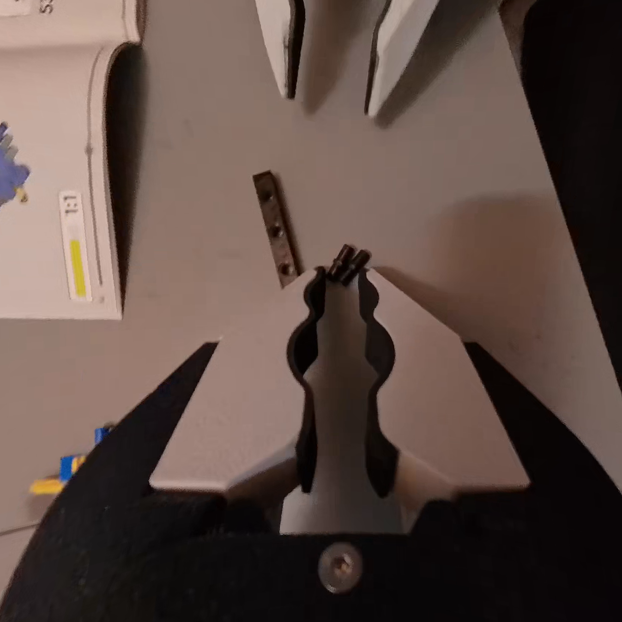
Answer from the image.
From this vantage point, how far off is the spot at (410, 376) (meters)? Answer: Its depth is about 0.08 m.
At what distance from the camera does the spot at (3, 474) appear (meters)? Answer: The depth is 0.17 m.
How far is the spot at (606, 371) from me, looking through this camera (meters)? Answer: The depth is 0.13 m.
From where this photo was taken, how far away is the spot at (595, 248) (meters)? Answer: 0.15 m.
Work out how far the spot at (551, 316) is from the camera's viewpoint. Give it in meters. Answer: Looks like 0.14 m.
